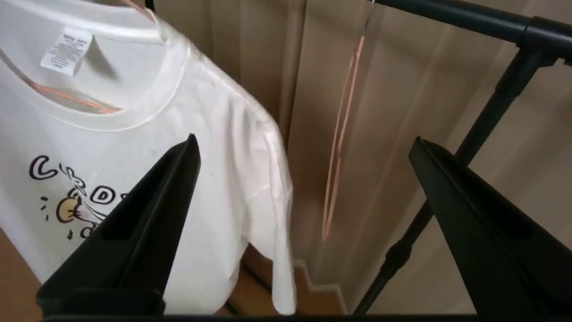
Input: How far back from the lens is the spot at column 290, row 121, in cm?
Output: 90.2
